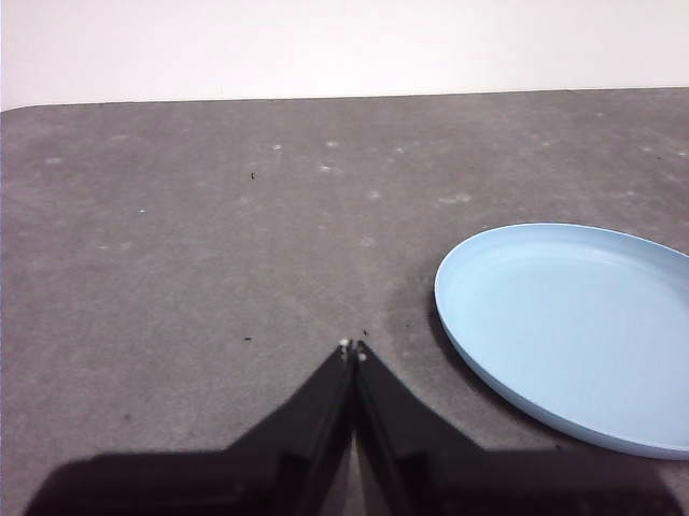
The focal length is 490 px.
**Question:** Please compare the plate at (577, 321) and the surface at (65, 234) and say which is nearer to the camera.
**Answer:** The plate at (577, 321)

**Question:** Is the surface at (171, 323) or the surface at (102, 231) the nearer one?
**Answer:** The surface at (171, 323)

**Question:** The surface at (39, 428) — depth?
**Answer:** ~246 mm

**Question:** Along the viewing direction, how far away is the surface at (426, 249)?
**Answer:** ~397 mm

